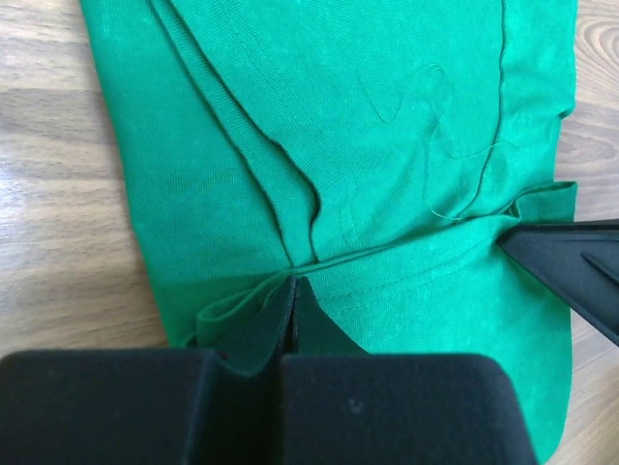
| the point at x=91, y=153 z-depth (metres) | 0.11 |
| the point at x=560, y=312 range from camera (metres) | 0.25 |
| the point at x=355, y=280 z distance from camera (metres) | 0.16 |
